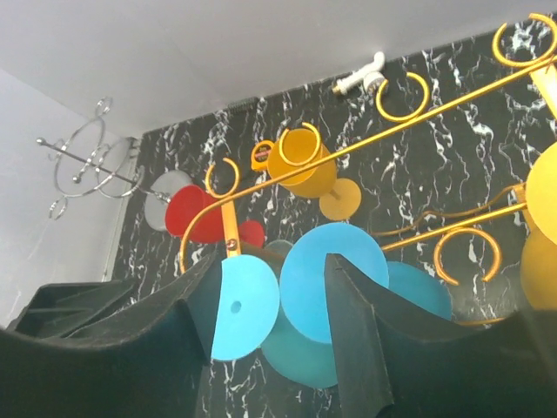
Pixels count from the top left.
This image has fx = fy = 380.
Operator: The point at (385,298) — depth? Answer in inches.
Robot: 3.6 inches
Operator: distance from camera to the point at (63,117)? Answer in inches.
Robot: 36.0 inches
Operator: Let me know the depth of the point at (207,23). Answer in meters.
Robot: 0.649 meters
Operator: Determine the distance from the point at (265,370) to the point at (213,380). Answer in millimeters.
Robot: 108 millimeters
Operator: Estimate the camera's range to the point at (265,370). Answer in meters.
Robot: 0.602 meters
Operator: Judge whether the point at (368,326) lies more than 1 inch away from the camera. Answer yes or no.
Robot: yes
